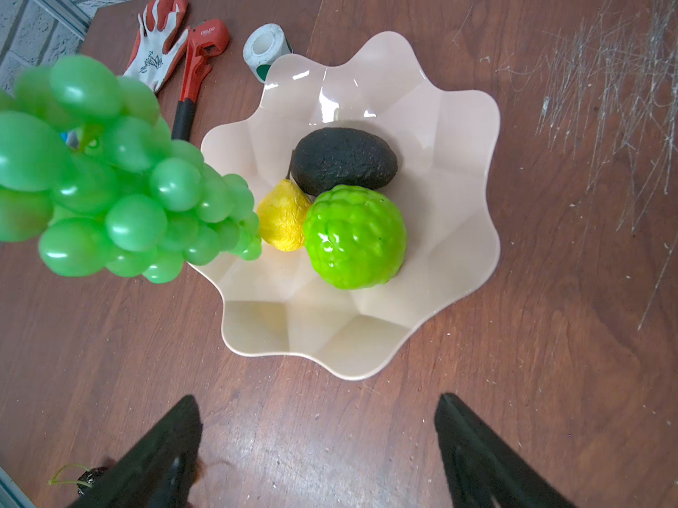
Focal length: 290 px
How far from the camera would you say the blackish avocado near (342, 159) is, in centimeters? Use a full sentence. The range from the camera to the blackish avocado near (342, 159) is 22.3 centimeters.
How far from the camera would you say the red pipe wrench near (196, 56) is, in centimeters? Use a full sentence. The range from the camera to the red pipe wrench near (196, 56) is 36.8 centimeters.
How far from the camera would you say the white tape roll near (262, 45) is, in centimeters? Use a full sentence. The range from the camera to the white tape roll near (262, 45) is 32.2 centimeters.
How far from the camera would you say the yellow lemon near (282, 217) is, in centimeters? Use a full sentence. The range from the camera to the yellow lemon near (282, 217) is 23.1 centimeters.
How far from the camera would you say the point at (493, 264) is, in centimeters? Use a full sentence. The range from the camera to the point at (493, 264) is 16.7 centimeters.
How far from the camera would you say the bumpy green ball near (355, 236) is, in centimeters? Use a full sentence. The range from the camera to the bumpy green ball near (355, 236) is 18.8 centimeters.
